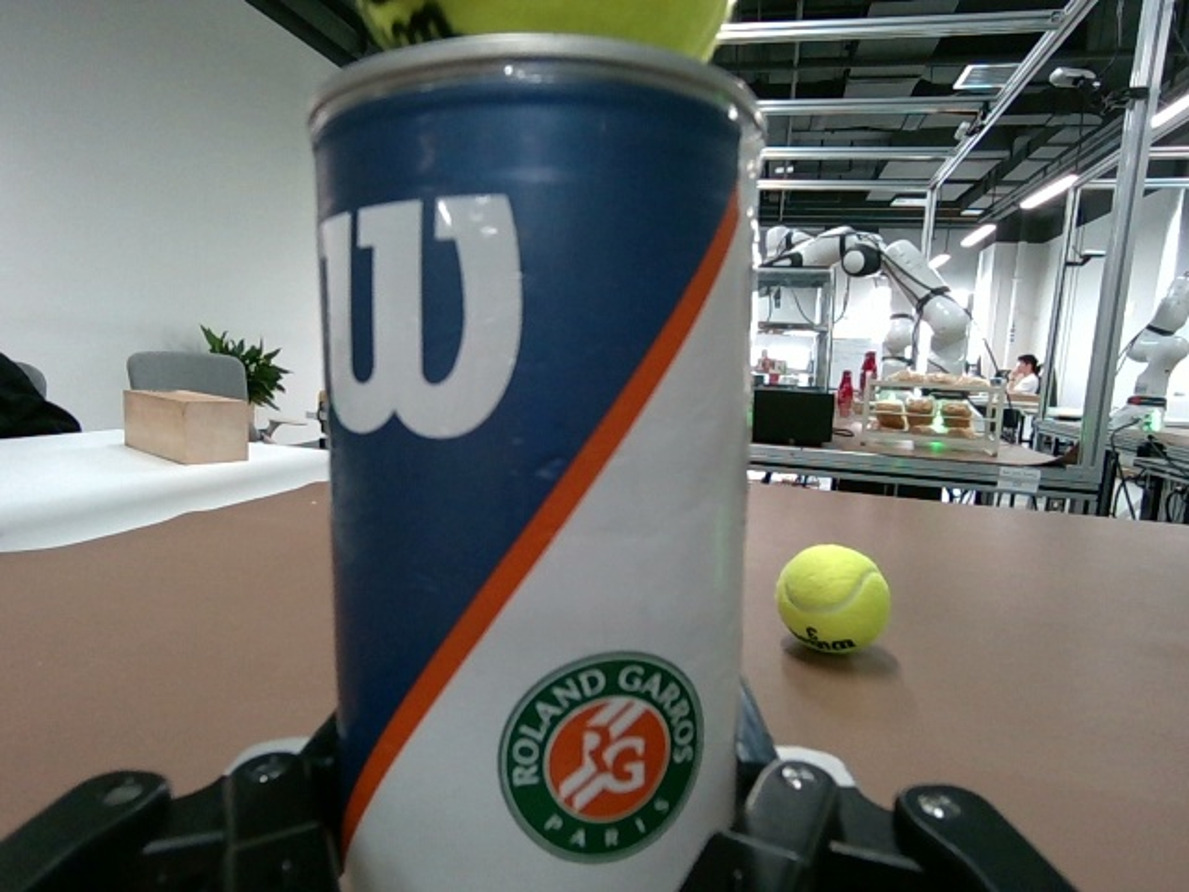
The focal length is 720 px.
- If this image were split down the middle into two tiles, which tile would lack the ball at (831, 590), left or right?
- Left.
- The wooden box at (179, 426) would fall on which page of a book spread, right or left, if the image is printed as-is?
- Left.
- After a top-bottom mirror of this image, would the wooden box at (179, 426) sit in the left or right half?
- Left.
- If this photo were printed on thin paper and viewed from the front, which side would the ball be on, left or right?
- Right.
